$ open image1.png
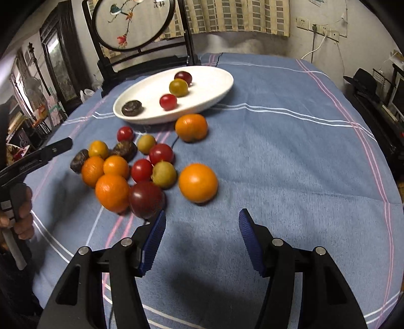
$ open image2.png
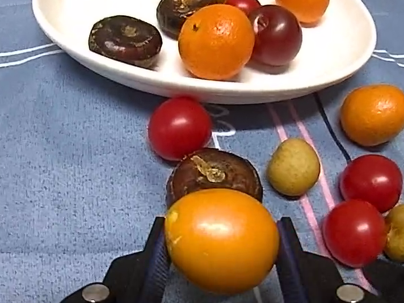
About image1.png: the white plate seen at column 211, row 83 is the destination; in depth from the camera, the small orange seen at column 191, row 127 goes farther
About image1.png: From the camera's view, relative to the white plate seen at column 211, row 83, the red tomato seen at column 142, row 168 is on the left.
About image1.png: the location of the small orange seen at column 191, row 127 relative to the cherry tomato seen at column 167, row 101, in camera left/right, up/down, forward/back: 4.7 centimetres right, 6.7 centimetres down and 5.6 centimetres back
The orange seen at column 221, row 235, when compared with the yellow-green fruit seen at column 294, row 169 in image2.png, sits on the left.
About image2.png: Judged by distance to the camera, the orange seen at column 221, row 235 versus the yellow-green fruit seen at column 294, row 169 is closer.
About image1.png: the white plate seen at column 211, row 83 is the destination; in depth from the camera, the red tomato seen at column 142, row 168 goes farther
